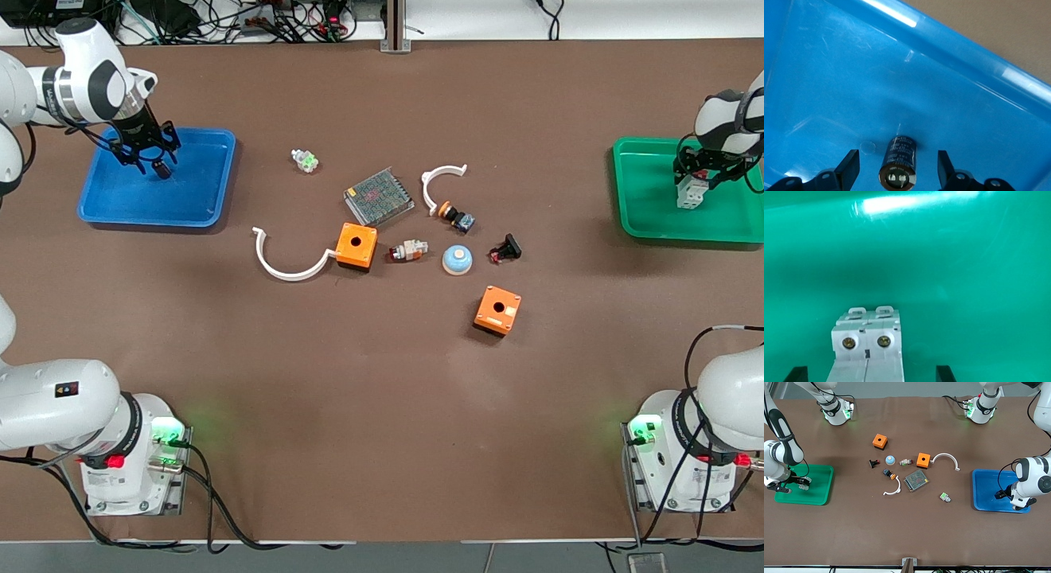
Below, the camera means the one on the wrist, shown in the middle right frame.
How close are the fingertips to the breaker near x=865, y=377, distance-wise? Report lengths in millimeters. 36 mm
